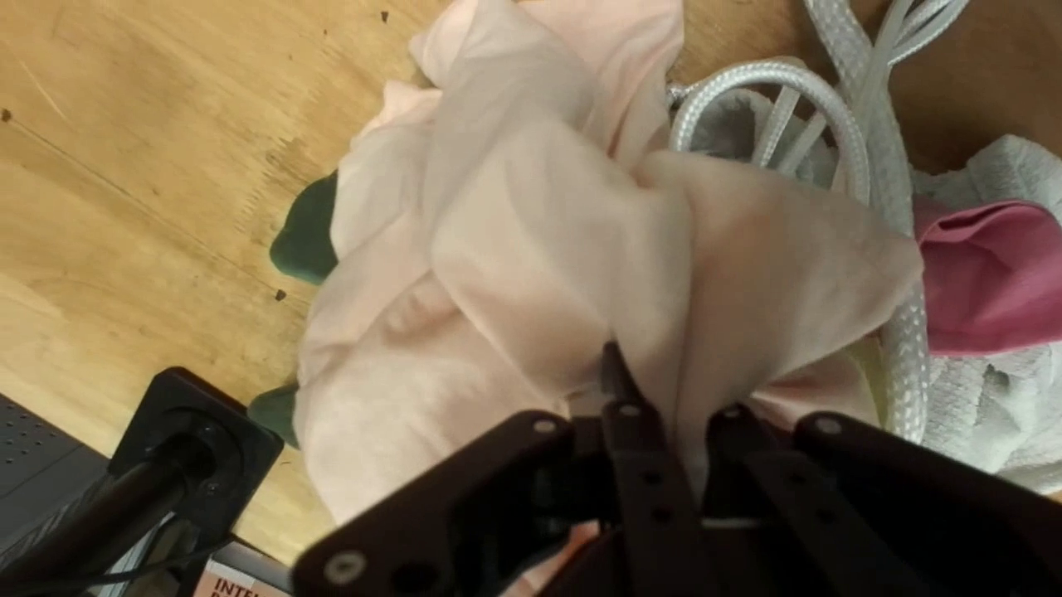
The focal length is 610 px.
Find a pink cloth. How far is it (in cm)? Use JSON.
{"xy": [990, 245], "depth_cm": 22.4}
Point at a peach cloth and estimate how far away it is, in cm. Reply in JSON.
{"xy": [540, 237], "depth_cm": 15.1}
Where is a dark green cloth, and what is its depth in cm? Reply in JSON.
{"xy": [300, 251], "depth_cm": 27.6}
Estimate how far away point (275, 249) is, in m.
0.282
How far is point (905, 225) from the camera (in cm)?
20.8
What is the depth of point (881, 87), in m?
0.216
